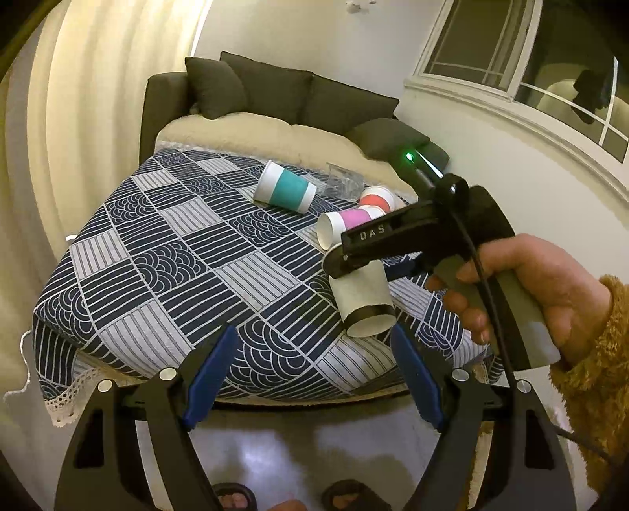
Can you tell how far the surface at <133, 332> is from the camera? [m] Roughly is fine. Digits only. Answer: 0.17
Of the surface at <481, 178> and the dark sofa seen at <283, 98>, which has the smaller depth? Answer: surface at <481, 178>
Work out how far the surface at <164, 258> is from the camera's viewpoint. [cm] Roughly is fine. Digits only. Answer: 25
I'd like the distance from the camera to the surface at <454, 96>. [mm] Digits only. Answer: 857
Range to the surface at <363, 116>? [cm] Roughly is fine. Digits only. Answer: 120
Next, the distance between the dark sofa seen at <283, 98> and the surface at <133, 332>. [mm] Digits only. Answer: 1350
